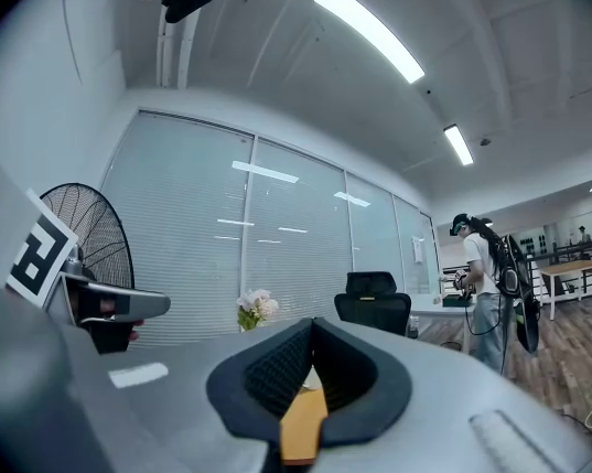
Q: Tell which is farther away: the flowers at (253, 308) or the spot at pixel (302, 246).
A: the spot at pixel (302, 246)
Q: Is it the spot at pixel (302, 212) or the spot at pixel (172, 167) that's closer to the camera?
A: the spot at pixel (172, 167)
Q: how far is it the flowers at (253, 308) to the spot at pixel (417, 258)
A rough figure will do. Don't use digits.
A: three hundred thirteen centimetres
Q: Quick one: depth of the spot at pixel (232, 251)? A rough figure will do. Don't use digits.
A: one hundred seventeen centimetres
